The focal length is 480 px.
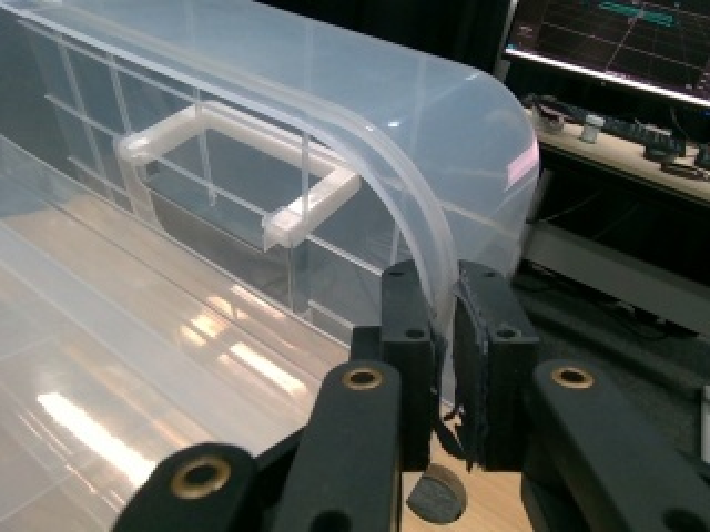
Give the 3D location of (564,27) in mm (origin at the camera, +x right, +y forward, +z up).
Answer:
(585, 1289, 665)

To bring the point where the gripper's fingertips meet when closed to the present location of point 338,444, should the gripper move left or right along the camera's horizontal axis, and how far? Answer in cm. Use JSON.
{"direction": "left", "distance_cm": 2.1}

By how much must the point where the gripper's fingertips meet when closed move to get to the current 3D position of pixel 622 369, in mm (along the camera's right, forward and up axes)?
(898, 1461, -348)

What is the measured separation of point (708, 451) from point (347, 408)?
5.372ft

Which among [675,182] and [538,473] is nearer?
[538,473]

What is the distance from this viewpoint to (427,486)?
0.36 meters

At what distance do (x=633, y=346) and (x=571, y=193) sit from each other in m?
0.61

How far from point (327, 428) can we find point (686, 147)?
1.42m

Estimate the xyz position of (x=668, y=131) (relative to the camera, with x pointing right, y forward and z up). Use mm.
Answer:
(881, 1271, 377)

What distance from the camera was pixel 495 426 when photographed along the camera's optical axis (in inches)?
3.08

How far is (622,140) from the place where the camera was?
1.13 m

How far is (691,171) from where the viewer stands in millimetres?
982

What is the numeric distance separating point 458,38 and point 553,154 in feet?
3.11

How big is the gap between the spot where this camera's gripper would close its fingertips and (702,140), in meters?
1.58

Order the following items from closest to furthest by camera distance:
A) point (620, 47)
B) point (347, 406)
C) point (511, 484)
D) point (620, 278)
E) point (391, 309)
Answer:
point (347, 406) → point (391, 309) → point (511, 484) → point (620, 47) → point (620, 278)

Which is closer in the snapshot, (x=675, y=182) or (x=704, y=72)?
(x=675, y=182)

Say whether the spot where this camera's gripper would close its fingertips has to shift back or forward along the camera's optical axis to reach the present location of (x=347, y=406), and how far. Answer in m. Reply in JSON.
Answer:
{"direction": "back", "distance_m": 0.046}

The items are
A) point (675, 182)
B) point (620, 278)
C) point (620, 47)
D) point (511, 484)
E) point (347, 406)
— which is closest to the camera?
point (347, 406)

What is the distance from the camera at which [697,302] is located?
135.2 centimetres

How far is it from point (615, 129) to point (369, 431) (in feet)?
4.36

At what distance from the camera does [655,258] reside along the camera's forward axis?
1.60 metres

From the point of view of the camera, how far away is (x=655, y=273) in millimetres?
1394

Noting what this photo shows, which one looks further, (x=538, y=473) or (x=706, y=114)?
(x=706, y=114)

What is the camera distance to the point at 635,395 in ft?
4.82

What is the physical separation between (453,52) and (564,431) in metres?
1.88

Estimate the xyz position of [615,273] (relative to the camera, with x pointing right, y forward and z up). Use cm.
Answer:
(83.0, 146.2, -2.5)

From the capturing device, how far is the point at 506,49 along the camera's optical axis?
1.39 m
